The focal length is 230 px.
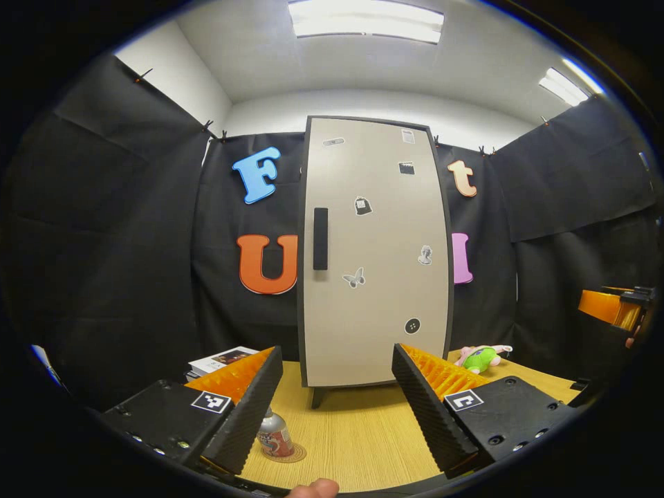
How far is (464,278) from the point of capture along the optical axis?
3.125 feet

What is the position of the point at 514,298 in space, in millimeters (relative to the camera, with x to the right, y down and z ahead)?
(1044, 323, 919)

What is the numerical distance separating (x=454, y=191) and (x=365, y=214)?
860 mm

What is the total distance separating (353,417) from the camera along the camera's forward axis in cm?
42.4

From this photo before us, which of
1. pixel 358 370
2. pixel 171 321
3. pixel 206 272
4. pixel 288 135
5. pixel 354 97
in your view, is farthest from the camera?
pixel 354 97

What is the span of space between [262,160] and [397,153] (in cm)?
83.2

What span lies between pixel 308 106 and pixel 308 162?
1.468 m

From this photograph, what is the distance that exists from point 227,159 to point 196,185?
260 mm

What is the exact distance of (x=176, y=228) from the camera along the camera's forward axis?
2.705ft

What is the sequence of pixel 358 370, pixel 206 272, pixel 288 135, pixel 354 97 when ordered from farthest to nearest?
pixel 354 97 > pixel 288 135 > pixel 206 272 > pixel 358 370

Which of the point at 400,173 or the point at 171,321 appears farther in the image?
the point at 171,321

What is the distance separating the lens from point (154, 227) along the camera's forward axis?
0.710 meters

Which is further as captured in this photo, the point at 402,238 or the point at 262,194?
the point at 262,194

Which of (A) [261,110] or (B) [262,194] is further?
(A) [261,110]

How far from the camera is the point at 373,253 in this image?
0.497 metres

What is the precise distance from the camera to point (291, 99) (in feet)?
5.022

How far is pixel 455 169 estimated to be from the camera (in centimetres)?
108.5

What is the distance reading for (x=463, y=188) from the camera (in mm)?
1067

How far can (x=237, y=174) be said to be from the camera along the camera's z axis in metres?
1.064

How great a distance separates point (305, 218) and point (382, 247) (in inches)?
7.61

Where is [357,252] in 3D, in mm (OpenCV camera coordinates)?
(57, 8, 496)

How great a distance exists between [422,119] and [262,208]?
141.1 cm

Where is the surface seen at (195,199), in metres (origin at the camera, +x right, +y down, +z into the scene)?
(-0.686, -0.280, 0.934)
